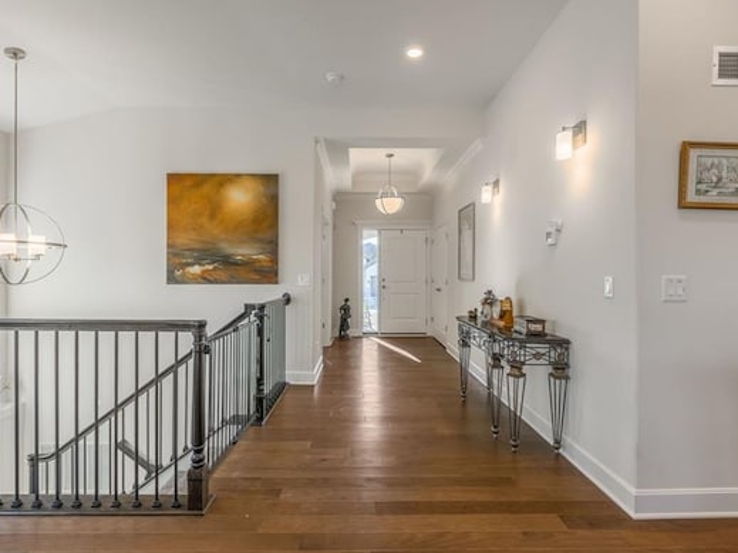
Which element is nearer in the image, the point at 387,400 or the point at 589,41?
the point at 589,41

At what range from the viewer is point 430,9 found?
9.49ft

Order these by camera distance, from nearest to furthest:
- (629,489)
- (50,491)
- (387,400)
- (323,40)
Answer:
1. (629,489)
2. (323,40)
3. (387,400)
4. (50,491)

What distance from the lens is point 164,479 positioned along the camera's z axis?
181 inches

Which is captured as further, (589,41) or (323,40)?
(323,40)

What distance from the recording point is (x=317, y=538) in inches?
79.6

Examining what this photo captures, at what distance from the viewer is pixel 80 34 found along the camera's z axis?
3.20 metres

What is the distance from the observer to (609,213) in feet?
7.88

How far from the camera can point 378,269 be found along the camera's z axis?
8267mm

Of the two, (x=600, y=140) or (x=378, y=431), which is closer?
(x=600, y=140)

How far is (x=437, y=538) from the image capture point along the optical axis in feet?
6.64

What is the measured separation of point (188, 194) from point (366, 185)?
3.98 meters

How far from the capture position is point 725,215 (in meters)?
2.19

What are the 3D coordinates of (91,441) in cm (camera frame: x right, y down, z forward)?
(-311, 185, 497)

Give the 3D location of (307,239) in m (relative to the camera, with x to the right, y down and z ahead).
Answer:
(-0.66, -0.40, 4.72)

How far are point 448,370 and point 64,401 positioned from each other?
434 centimetres

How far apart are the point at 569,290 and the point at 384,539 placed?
1.85 meters

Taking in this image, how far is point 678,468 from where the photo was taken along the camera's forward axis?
222 cm

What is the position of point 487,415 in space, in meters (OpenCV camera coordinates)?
(0.98, 1.15, 3.70)

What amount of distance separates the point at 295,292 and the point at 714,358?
356cm

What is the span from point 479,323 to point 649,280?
5.67 ft

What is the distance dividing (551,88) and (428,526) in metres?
2.90

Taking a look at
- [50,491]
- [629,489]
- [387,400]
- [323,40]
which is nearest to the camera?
[629,489]
